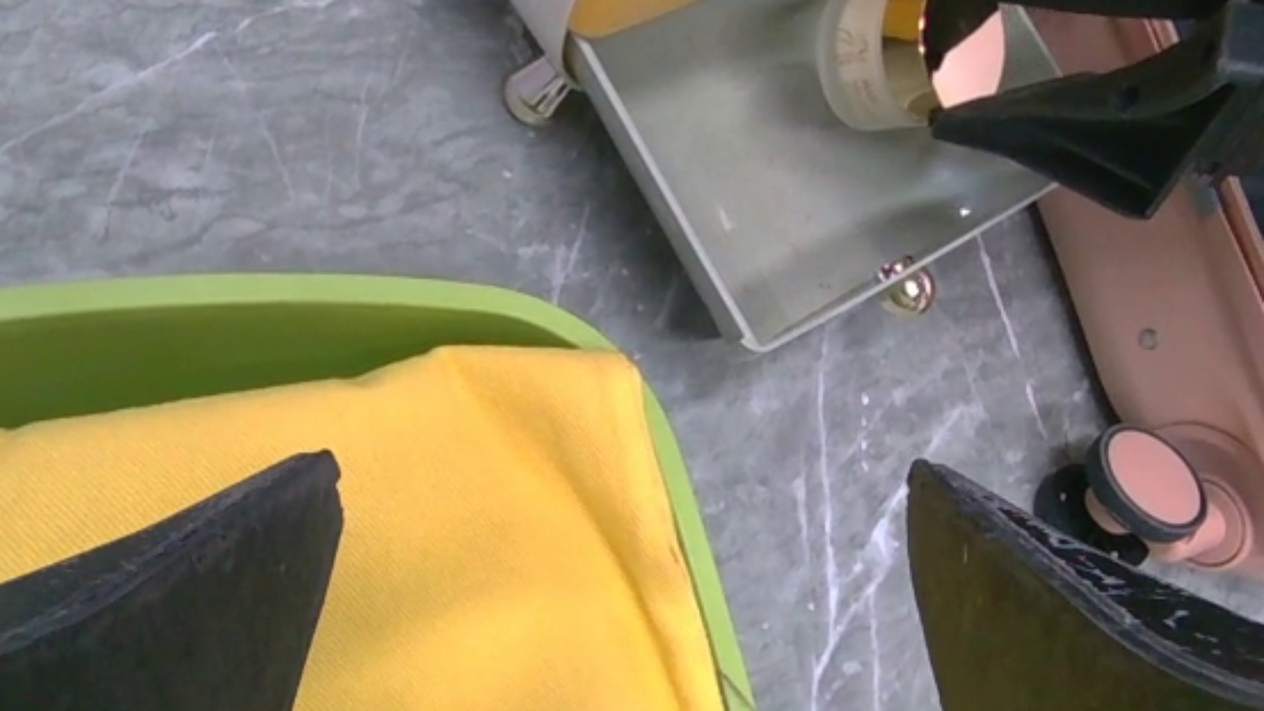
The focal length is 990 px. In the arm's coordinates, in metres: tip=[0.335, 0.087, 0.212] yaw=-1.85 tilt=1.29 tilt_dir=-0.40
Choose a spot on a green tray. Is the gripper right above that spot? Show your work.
Green tray: pixel (58, 350)
Going straight down, the gripper lands at: (442, 588)
Error right in the picture: about -0.099 m
Error up in the picture: about 0.050 m
Picture right, in the arm's axes = (cos(yaw), sin(yaw)) = (cos(-1.85), sin(-1.85)) = (-0.276, -0.961)
Picture up, in the arm's axes = (-sin(yaw), cos(yaw)) = (0.961, -0.276)
Move = error right * picture right + error up * picture up = -0.099 * (-0.276, -0.961) + 0.050 * (0.961, -0.276) = (0.075, 0.081) m
New position = tip + move = (0.335, 0.087) + (0.075, 0.081) = (0.410, 0.168) m
Distance to move = sqrt(0.075^2 + 0.081^2) = 0.110 m
Lined up (within 0.02 m)? 0.110 >= 0.02, so no
